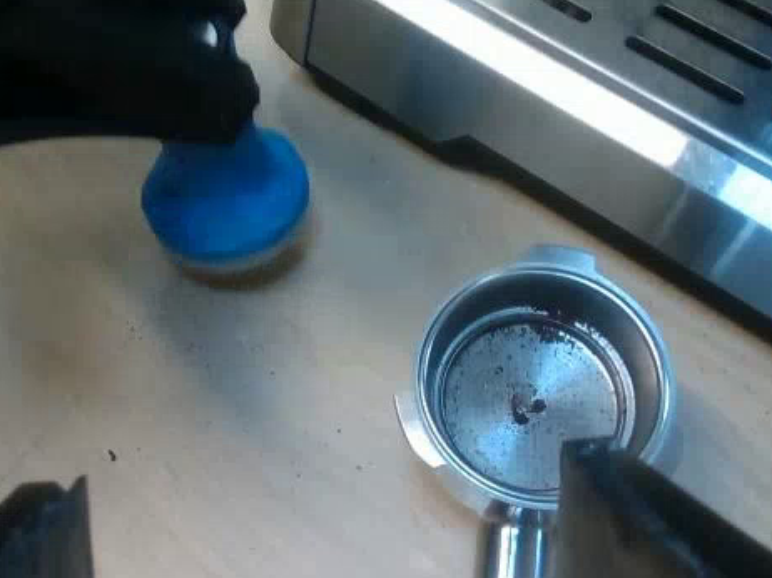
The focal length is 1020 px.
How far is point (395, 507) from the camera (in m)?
0.289
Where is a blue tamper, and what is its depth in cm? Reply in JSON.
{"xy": [226, 204], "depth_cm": 29.7}
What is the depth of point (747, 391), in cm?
30.0
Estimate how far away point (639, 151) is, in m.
0.281
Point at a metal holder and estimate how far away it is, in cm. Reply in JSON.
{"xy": [542, 388], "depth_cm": 25.5}
